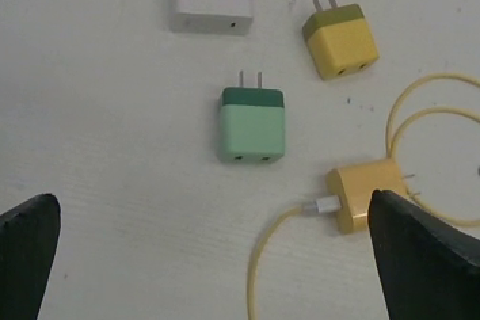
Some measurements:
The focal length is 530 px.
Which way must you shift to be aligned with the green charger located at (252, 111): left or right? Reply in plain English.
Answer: For the green charger located at (252, 111), it's right.
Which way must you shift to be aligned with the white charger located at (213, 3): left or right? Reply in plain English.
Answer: For the white charger located at (213, 3), it's left.
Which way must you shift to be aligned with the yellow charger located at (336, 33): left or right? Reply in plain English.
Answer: For the yellow charger located at (336, 33), it's right.
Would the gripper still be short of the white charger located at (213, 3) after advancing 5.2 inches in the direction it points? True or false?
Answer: true
